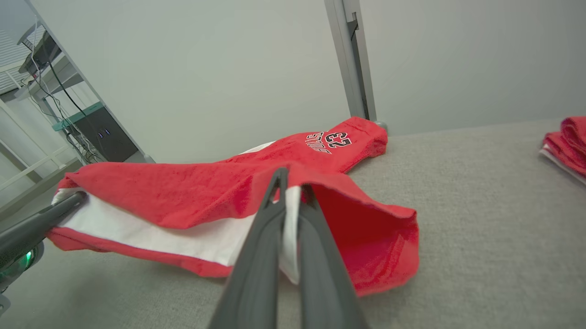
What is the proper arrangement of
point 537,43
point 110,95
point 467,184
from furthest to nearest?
point 110,95, point 537,43, point 467,184

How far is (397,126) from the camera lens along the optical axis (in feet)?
1.875

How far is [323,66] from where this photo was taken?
1.783 feet

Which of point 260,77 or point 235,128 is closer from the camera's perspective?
point 260,77

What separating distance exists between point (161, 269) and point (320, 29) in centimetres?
52.7

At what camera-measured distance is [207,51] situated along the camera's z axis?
0.621 metres

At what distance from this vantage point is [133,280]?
0.761 feet

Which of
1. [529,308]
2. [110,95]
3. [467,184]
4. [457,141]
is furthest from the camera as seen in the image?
[110,95]

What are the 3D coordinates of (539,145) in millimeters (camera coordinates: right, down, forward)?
(245, -15, 209)

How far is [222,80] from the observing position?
0.664 metres

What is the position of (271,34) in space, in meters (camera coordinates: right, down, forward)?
(-0.049, -0.307, 0.538)

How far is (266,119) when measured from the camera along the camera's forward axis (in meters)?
0.695

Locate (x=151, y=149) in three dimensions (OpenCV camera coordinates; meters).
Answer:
(-0.647, -0.054, 1.022)

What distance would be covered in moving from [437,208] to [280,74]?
510 mm

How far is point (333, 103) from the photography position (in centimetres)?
59.2

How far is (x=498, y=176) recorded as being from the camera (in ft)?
0.634

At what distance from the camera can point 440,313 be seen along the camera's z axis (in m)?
0.127

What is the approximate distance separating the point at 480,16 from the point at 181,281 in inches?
24.12

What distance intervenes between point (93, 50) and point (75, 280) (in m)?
0.855

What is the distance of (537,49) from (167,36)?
0.862 metres

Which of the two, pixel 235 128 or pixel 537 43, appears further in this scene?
pixel 235 128

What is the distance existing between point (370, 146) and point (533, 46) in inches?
16.31

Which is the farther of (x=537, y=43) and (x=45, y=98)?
(x=45, y=98)
